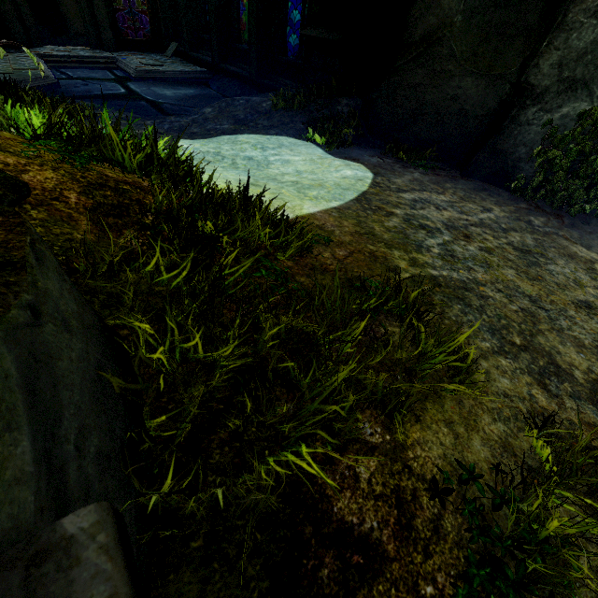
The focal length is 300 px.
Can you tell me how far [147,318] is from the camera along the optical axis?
139 cm

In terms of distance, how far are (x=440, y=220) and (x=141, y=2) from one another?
27.4m

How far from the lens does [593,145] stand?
4902mm

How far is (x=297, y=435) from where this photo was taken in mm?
1310

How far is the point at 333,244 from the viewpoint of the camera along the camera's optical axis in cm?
307

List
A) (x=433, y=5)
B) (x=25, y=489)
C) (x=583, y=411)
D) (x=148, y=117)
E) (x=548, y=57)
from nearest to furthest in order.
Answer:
(x=25, y=489)
(x=583, y=411)
(x=548, y=57)
(x=433, y=5)
(x=148, y=117)

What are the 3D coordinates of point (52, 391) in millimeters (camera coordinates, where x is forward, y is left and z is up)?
(786, 647, -244)

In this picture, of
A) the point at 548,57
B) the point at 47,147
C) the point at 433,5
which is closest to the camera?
the point at 47,147

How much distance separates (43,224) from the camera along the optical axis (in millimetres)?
1598

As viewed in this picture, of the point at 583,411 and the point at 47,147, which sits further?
the point at 47,147

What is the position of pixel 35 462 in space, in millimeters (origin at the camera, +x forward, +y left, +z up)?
(662, 584, -361)

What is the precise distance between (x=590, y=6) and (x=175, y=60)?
16872mm

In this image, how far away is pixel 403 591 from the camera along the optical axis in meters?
1.13

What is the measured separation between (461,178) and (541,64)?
6.36 feet

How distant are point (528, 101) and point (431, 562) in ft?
21.7

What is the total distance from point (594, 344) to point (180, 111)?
36.5ft

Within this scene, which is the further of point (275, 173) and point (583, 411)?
point (275, 173)

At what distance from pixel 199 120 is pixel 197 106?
8.64 ft

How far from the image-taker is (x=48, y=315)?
90cm

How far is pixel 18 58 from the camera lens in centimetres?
1152

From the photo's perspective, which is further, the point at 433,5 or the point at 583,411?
the point at 433,5

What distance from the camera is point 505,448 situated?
1723 mm

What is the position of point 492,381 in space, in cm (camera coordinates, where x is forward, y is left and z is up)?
(210, -136, -58)
